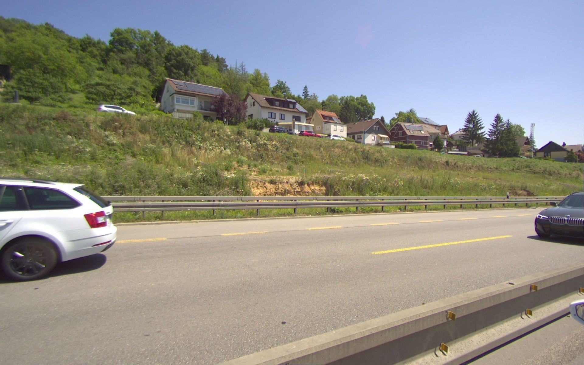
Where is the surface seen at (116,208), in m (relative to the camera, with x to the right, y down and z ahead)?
(-3.00, 0.38, 5.07)

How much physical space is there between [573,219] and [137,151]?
27.3 m

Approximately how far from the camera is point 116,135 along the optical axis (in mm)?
25943

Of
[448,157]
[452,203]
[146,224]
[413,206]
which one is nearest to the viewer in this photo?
[146,224]

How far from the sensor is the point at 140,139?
1064 inches

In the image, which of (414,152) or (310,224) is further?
(414,152)

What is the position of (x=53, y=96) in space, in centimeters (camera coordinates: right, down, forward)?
(-3761, -1320, 4670)

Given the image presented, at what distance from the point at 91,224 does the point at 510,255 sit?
8143 mm

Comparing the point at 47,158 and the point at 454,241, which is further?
the point at 47,158

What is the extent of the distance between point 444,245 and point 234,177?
12035 millimetres

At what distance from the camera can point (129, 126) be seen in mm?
28070

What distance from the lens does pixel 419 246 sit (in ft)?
24.0

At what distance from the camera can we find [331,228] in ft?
32.8

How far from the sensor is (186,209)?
13.9 metres

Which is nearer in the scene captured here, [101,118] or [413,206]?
[413,206]

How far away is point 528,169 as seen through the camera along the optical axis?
3059 inches

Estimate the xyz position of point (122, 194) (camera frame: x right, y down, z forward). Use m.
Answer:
(-2.94, 0.16, 5.13)

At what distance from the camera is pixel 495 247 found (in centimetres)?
732

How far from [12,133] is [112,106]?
895 centimetres

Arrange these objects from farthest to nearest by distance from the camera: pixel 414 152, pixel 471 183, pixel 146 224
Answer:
pixel 414 152 > pixel 471 183 > pixel 146 224

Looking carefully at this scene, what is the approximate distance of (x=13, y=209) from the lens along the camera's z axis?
4.39m

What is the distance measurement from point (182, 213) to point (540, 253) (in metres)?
11.1

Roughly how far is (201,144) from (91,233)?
26.6 metres
